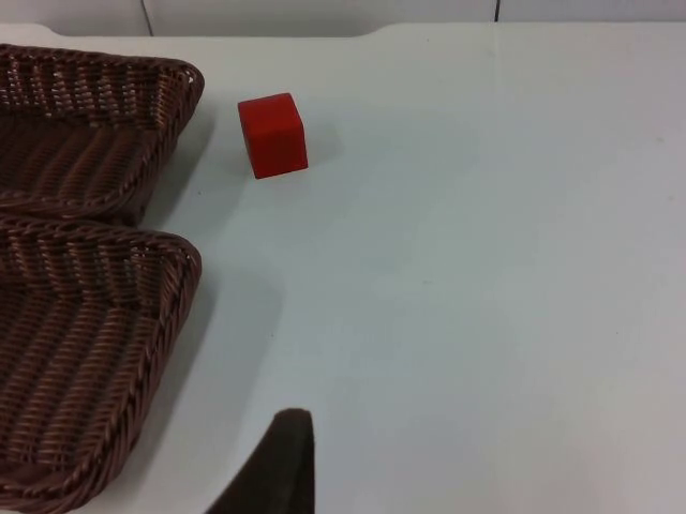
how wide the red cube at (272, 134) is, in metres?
About 0.051 m.
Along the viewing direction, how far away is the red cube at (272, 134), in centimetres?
About 55.0 cm.
